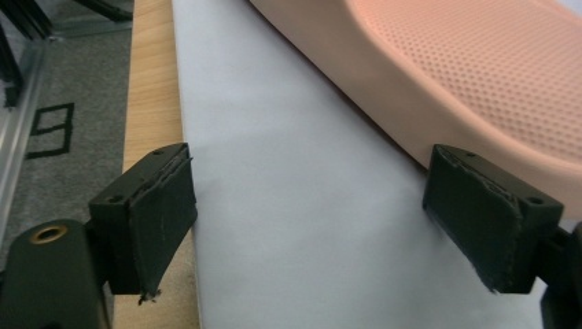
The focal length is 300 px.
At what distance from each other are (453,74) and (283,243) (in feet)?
0.264

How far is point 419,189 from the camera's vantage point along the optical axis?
108 mm

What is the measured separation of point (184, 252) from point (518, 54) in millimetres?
136

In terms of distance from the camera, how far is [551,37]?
106 mm

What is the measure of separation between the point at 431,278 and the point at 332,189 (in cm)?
4.4

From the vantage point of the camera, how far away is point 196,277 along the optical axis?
0.101 m

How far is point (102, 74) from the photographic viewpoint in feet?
3.371

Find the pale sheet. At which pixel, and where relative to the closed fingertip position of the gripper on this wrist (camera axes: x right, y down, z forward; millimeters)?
(288,206), offset (-11, 13, -2)

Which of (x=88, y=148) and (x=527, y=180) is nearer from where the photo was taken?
(x=527, y=180)

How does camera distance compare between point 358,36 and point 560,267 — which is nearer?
point 560,267

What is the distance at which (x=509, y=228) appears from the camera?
65 millimetres

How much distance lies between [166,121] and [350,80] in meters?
0.092

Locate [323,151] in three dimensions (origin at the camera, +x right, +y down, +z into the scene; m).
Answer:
(0.013, -0.005, 0.119)

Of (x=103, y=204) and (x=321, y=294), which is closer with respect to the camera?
(x=103, y=204)

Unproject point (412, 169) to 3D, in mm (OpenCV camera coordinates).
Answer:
(46, 2, 114)

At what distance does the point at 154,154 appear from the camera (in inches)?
3.53

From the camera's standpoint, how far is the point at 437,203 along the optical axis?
8.9cm

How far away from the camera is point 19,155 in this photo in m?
0.869
